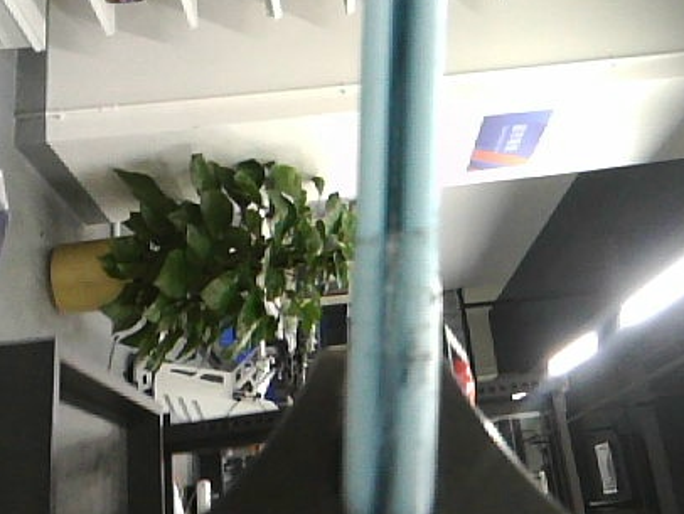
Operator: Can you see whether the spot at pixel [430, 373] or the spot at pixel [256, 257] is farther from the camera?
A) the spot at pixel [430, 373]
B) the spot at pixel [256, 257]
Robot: B)
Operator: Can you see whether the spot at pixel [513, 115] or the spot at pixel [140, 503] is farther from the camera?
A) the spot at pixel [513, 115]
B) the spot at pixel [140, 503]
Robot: A)
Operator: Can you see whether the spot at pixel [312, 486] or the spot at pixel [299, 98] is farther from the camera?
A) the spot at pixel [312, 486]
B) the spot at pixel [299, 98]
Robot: B)
